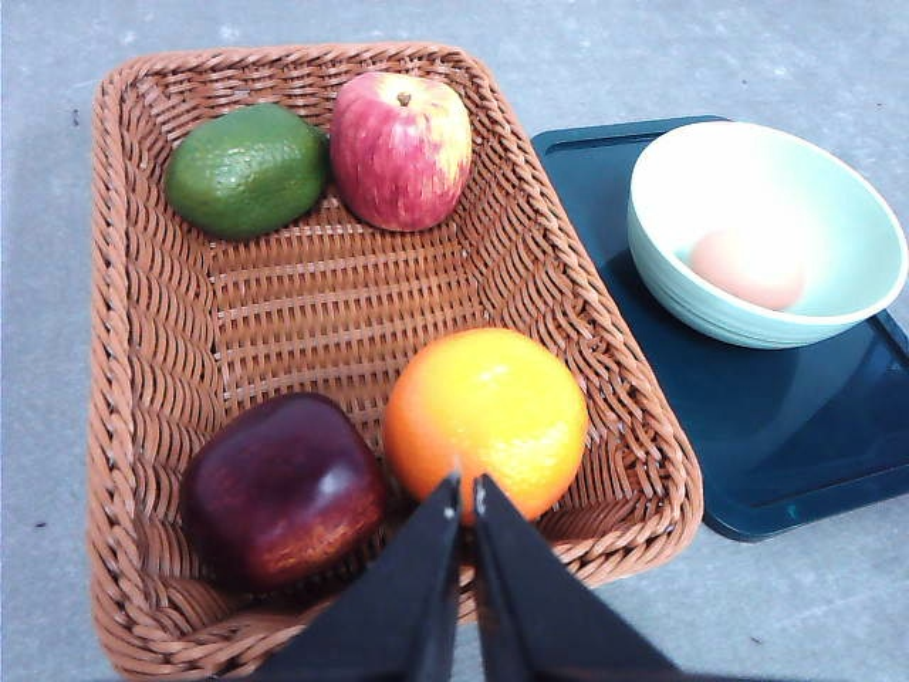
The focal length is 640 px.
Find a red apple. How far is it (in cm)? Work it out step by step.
Location: (399, 127)
Endpoints: (388, 227), (410, 75)
Size in pixels = sqrt((410 - 388)^2 + (227 - 75)^2) = 154 px
True size: about 7.6 cm
Distance from the camera = focal length * true size / size in pixels = 640 * 7.6 / 154 = 31.6 cm
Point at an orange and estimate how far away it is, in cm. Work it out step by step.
Location: (485, 401)
Endpoints: (398, 380), (576, 469)
Size in pixels = sqrt((576 - 398)^2 + (469 - 380)^2) = 199 px
True size: about 7.3 cm
Distance from the camera = focal length * true size / size in pixels = 640 * 7.3 / 199 = 23.5 cm
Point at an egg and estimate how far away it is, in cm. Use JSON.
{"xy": [756, 263], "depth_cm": 37.1}
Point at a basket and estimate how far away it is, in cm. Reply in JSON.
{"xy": [209, 327], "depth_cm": 29.6}
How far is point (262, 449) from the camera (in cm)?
20.7
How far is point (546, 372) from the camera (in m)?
0.24
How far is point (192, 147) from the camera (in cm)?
29.4
